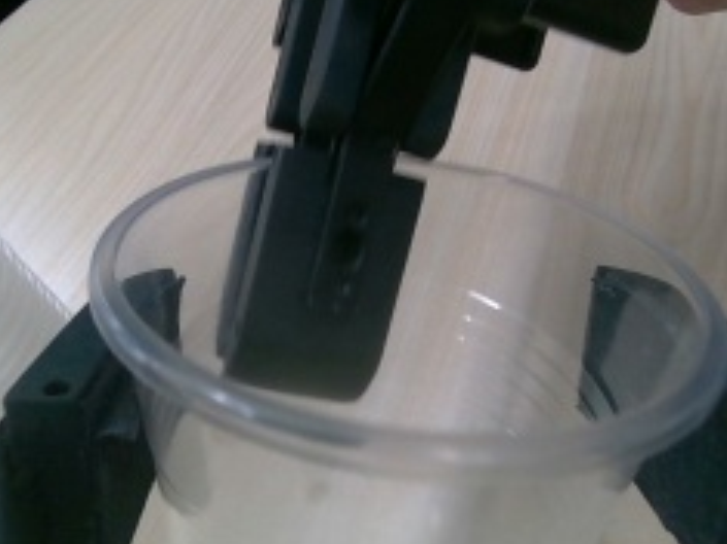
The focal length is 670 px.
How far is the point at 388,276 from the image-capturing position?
0.084 meters

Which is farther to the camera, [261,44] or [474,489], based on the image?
[261,44]

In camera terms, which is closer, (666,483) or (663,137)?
(666,483)

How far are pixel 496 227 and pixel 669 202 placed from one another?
4.79 inches

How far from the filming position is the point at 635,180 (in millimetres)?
232

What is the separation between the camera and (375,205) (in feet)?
0.316

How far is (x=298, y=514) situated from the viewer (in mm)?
66

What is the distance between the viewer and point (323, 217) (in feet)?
0.303

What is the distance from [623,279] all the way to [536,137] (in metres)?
0.171

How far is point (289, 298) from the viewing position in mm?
82

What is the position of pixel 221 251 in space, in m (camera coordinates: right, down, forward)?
(-0.024, -0.003, 0.109)

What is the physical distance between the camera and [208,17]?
1.400ft

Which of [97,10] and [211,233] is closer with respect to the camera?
[211,233]

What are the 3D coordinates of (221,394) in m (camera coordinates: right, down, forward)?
(-0.013, 0.011, 0.060)

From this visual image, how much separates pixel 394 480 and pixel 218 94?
0.323m

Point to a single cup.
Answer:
(406, 428)

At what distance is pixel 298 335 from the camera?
0.273 feet

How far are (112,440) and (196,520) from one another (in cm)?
1.3
